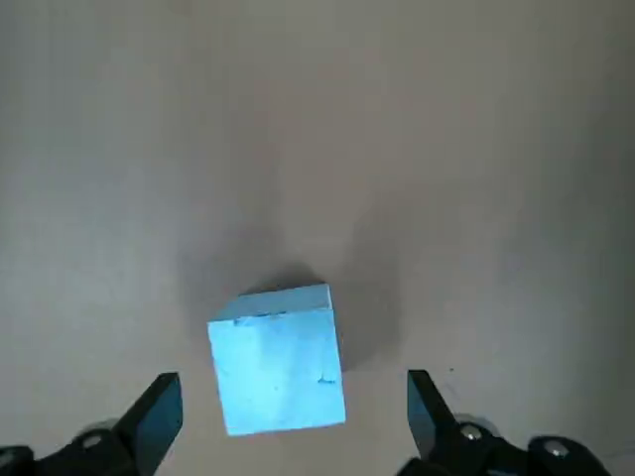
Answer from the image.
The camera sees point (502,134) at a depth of 22.9 cm.
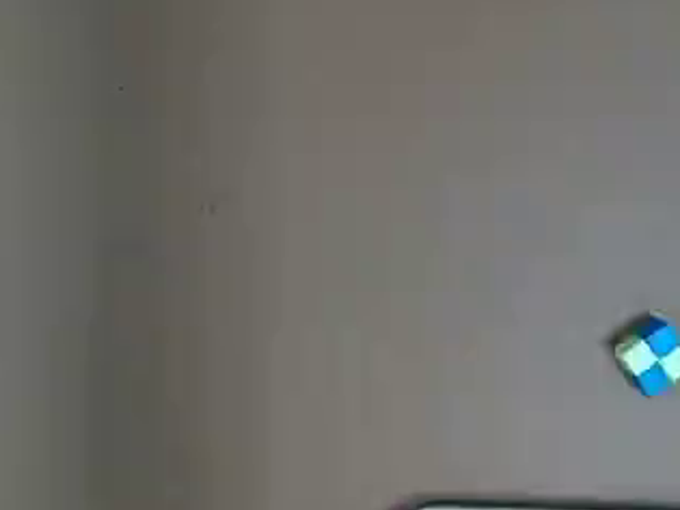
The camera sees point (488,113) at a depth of 58.6 cm.
